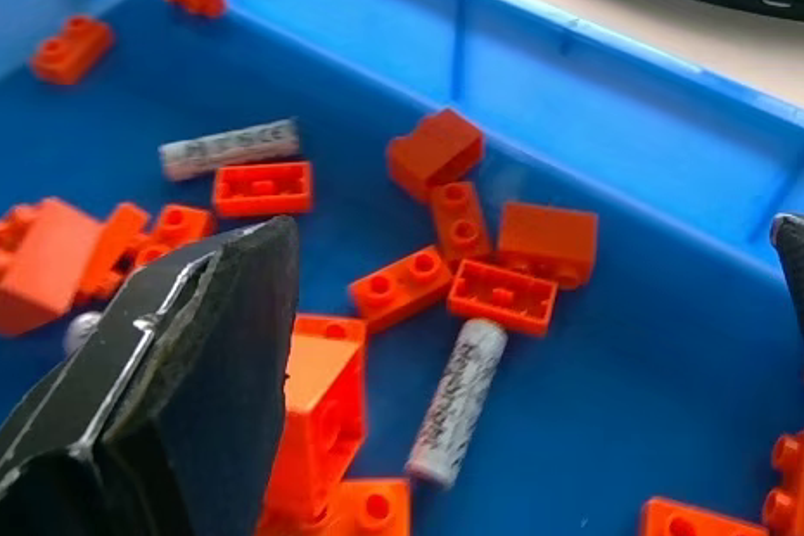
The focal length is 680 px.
Prompt: The battery at (x=452, y=417), length end to end in meters? Round it. Just the number.
Response: 0.04

Prompt: What's the depth of the battery at (x=452, y=417) in this frame in meters? Round it. Just the number.
Response: 0.17

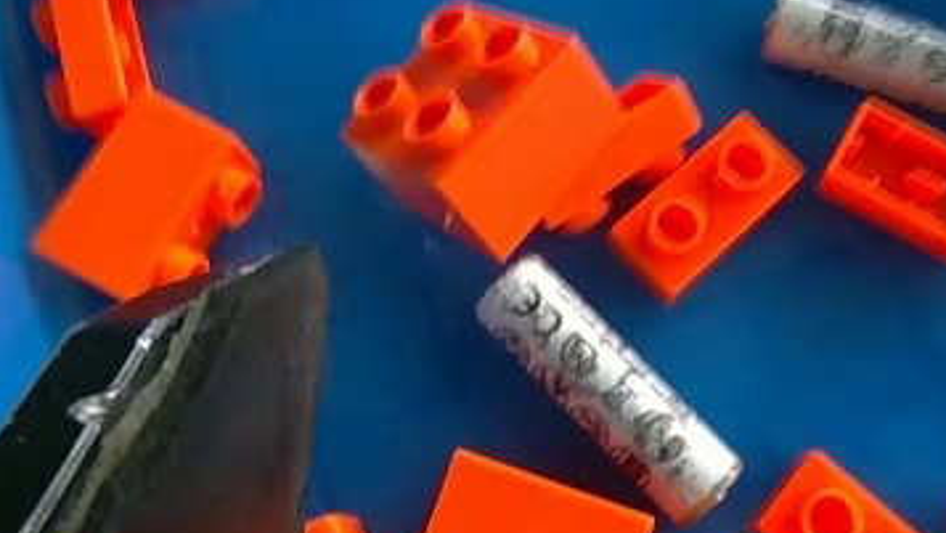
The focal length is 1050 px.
Prompt: What's the depth of the battery at (x=565, y=343) in this frame in meters? Round it. Just the number.
Response: 0.15

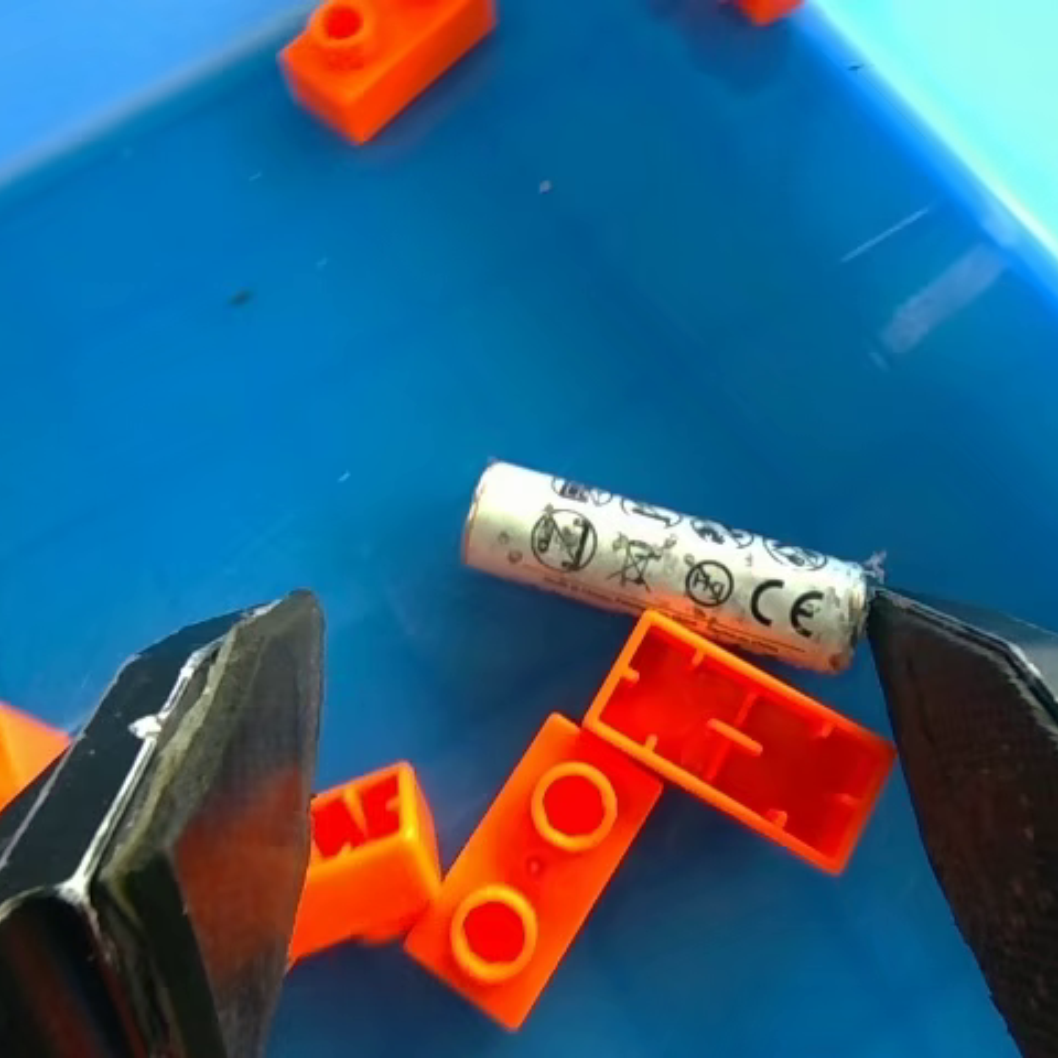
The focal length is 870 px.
Prompt: What's the depth of the battery in this frame in meters? Round it. Just the number.
Response: 0.10

